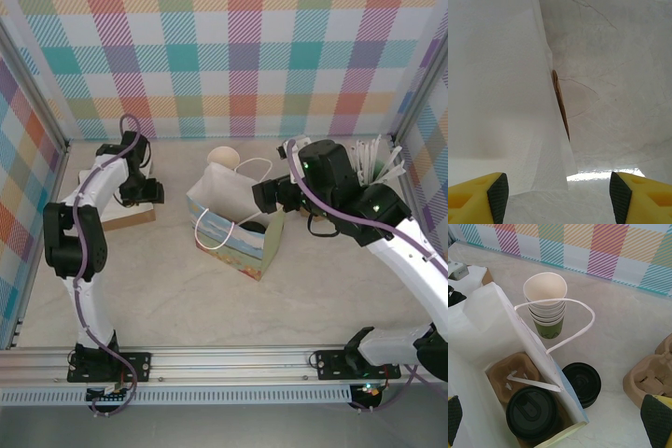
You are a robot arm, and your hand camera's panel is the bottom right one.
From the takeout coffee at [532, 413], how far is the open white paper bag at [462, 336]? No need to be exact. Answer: 0.17 m
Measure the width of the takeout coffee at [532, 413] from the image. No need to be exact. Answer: 0.09 m
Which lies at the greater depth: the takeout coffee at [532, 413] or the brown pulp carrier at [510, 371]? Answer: the brown pulp carrier
